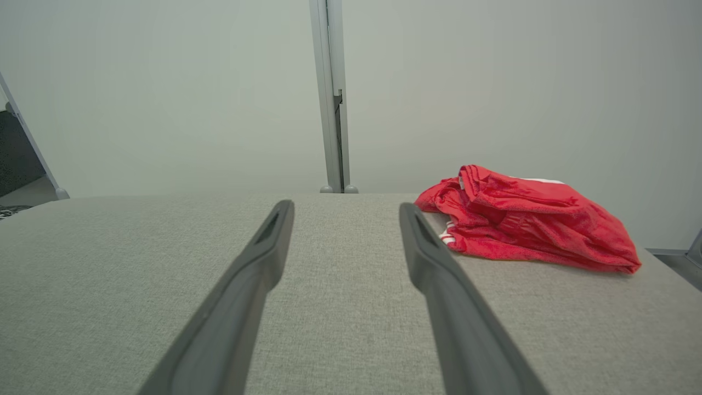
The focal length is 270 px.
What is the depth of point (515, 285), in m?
0.258
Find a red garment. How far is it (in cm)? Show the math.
Pixel: (525, 220)
Edges: (522, 259), (538, 180)
Apparent span = √((538 − 522)² + (259 − 180)²) = 81 px
Physical span ≈ 9.0 cm
Distance from the camera = focal length × physical span ÷ apparent span = 270 × 9.0 ÷ 81 = 30.0 cm
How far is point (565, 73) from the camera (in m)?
0.587
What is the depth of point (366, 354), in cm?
20.4
